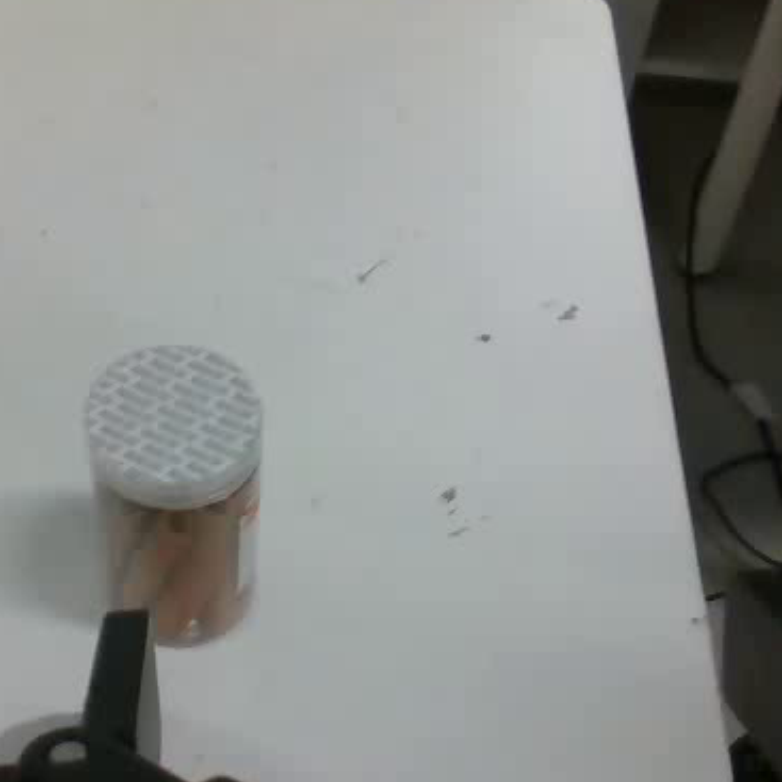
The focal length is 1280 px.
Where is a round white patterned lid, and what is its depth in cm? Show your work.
Location: (171, 412)
Endpoints: (86, 427), (261, 427)
Span in pixels = 261 - 86 = 175 px
True span ≈ 6.1 cm
Distance from the camera = focal length * true span / span in pixels = 1280 * 6.1 / 175 = 44.6 cm
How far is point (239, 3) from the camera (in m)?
0.786
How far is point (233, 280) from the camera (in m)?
0.651
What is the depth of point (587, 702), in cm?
51.6
